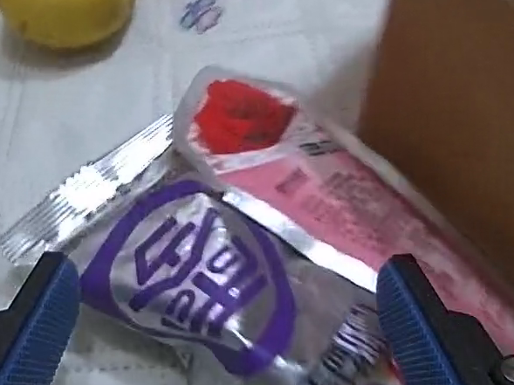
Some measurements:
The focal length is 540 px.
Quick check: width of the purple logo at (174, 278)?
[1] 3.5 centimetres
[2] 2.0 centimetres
1
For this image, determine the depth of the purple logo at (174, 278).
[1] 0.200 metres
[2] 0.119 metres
2
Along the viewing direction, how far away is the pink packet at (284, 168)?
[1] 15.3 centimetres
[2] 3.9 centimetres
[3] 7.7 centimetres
1
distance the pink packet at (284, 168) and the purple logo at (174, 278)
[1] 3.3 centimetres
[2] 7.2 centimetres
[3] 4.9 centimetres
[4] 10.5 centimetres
3
